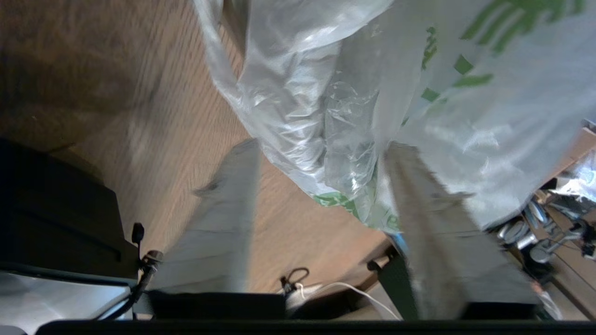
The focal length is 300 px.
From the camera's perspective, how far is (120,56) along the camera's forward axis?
36.1 centimetres

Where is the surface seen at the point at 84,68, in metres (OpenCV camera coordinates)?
(-0.253, -0.121, 0.354)

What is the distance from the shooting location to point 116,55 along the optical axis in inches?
14.15

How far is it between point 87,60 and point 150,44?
0.236 ft

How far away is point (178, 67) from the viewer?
15.85 inches

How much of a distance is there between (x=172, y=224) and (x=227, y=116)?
29.0cm

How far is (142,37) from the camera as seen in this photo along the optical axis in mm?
358

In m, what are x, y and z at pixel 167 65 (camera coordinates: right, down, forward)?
(-0.172, -0.137, 0.393)

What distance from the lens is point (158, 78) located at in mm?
400

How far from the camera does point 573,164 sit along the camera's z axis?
90.0 cm

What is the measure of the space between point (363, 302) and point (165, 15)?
1823 mm

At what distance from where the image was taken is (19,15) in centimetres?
29.8

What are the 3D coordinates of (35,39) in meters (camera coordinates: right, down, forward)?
(-0.278, -0.138, 0.315)

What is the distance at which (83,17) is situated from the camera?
31.9 cm

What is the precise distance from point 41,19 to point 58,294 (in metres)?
0.28

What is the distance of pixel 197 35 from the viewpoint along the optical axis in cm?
38.3
